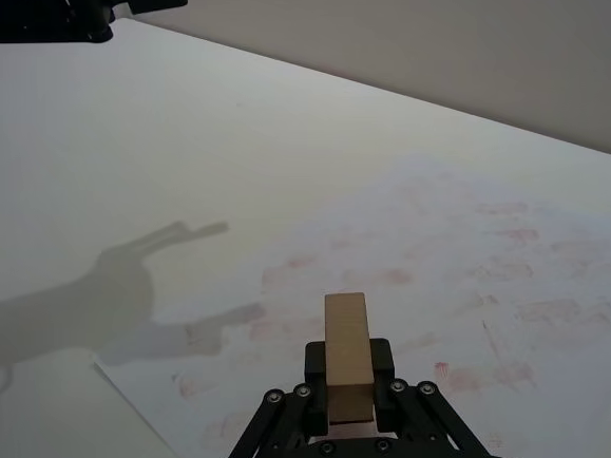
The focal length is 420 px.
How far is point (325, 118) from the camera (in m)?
0.426
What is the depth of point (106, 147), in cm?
38.2
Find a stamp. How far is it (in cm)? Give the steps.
Position in the image: (348, 348)
Endpoints: (344, 294), (352, 422)
Size in the image = √((352 - 344)² + (422 - 294)²) = 128 px
Physical size ≈ 5.3 cm
Depth = focal length × physical size / size in the image = 420 × 5.3 / 128 = 17.4 cm
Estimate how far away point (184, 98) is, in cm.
46.1
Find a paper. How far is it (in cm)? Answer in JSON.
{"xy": [475, 267], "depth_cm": 26.8}
